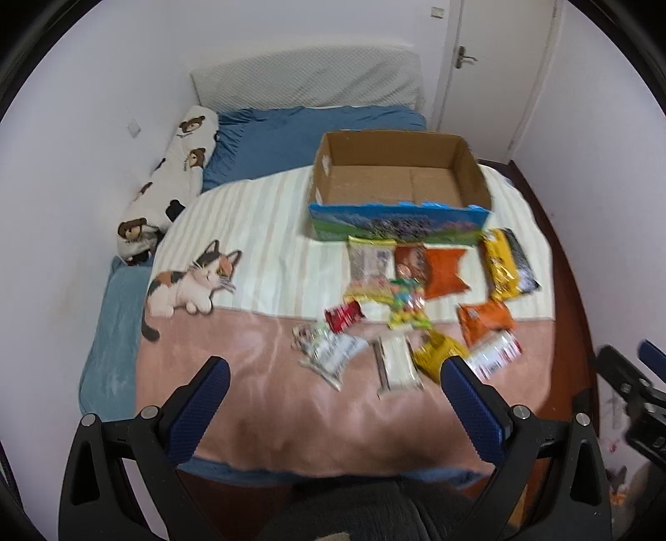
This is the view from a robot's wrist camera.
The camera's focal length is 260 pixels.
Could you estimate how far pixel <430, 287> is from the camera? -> around 43 centimetres
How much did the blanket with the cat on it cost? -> The photo can't show its price.
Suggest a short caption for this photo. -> Snack packets scattered across a bed
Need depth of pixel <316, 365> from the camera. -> around 40 centimetres
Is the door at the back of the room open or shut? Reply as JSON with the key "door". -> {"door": "shut"}
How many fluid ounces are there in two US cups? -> Two US cups hold 16 US fluid ounces.
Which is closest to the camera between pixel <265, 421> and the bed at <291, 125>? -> pixel <265, 421>
